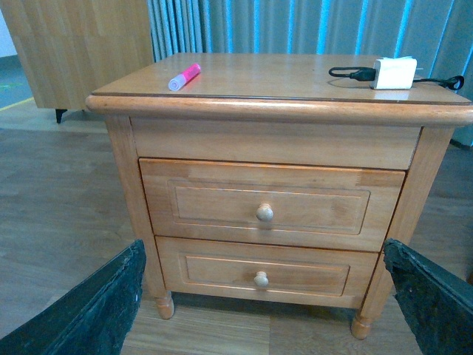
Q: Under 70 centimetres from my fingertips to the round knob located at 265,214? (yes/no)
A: yes
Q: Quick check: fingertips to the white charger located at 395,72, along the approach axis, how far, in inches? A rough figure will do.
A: Approx. 12 inches.
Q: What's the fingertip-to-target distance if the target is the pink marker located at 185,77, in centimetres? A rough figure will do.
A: 35 centimetres in a straight line.
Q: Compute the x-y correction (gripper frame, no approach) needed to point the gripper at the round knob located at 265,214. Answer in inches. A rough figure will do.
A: To line the gripper up with the round knob located at 265,214 in its own frame, it should move 1 inch right and 7 inches down.
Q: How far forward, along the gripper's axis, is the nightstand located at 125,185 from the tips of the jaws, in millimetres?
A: 308 millimetres from the fingertips.
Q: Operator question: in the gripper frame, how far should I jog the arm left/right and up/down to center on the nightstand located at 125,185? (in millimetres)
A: In the gripper frame, pointing the fingers straight at the nightstand located at 125,185 calls for a shift of 179 millimetres left and 160 millimetres down.
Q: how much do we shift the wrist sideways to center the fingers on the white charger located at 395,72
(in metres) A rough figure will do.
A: That's 0.19 metres right.
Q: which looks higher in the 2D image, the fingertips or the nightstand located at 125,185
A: In the 2D image, the nightstand located at 125,185 appears higher than the fingertips.
